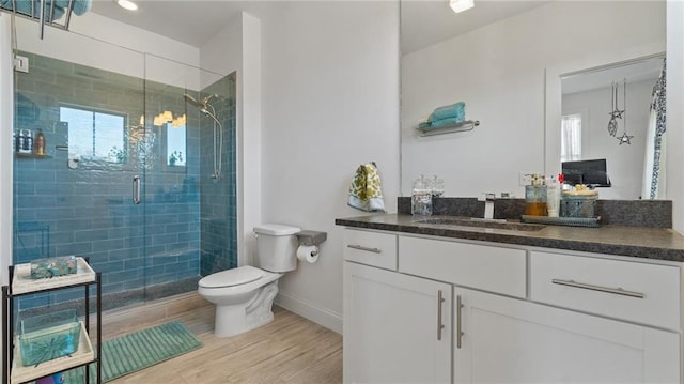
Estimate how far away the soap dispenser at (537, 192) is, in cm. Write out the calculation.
Endpoints: (535, 174), (536, 216)
Physical span ≈ 19.0 cm
Apparent span = √((536 - 535)² + (216 - 174)²) = 42 px
Focal length ≈ 310 px
Distance = focal length · physical span / apparent span = 310 · 19.0 / 42 = 140.2 cm
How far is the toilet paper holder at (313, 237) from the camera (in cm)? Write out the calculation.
Endpoints: (296, 237), (327, 237)
Physical span ≈ 22.3 cm
Apparent span = 327 - 296 = 31 px
Distance = focal length · physical span / apparent span = 310 · 22.3 / 31 = 223.0 cm
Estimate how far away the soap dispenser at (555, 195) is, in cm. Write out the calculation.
Endpoints: (554, 175), (554, 217)
Physical span ≈ 18.0 cm
Apparent span = 217 - 175 = 42 px
Distance = focal length · physical span / apparent span = 310 · 18.0 / 42 = 132.9 cm
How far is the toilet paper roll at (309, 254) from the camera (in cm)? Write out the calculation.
Endpoints: (296, 254), (319, 254)
Physical span ≈ 16.2 cm
Apparent span = 319 - 296 = 23 px
Distance = focal length · physical span / apparent span = 310 · 16.2 / 23 = 218.3 cm
